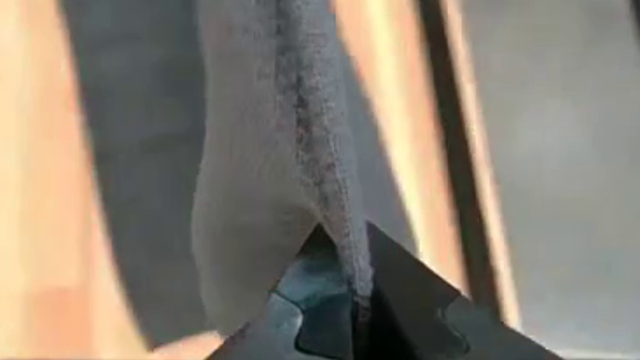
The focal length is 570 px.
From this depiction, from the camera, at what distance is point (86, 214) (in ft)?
1.43

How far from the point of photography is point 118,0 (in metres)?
0.44

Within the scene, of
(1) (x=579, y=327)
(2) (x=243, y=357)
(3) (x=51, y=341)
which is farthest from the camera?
(1) (x=579, y=327)

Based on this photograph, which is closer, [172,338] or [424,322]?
[424,322]

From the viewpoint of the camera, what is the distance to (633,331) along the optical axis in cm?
143.7

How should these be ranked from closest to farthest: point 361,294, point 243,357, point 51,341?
1. point 243,357
2. point 361,294
3. point 51,341

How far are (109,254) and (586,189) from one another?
4.451 feet

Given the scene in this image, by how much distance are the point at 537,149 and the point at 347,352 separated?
5.001ft

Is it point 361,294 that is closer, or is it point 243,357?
point 243,357

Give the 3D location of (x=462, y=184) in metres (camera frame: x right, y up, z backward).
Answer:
(0.130, -0.003, -0.528)

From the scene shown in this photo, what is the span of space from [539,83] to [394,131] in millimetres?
1150

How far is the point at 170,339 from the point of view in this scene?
0.43 meters

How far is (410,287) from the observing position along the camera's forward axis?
0.08 m

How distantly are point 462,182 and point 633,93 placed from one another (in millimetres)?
1331

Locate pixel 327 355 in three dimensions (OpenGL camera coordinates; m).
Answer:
(0.001, -0.019, -0.062)

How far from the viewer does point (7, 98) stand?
1.431ft

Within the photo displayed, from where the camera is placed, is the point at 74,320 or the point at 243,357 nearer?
the point at 243,357

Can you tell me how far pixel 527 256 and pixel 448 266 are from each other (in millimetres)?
982

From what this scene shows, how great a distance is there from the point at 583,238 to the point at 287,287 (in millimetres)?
1535

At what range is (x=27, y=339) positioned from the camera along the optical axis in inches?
15.92

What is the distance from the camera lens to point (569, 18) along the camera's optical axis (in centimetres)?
160.8

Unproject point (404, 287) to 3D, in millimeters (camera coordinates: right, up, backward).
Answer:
(12, -15, -80)

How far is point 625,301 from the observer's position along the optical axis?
1450mm
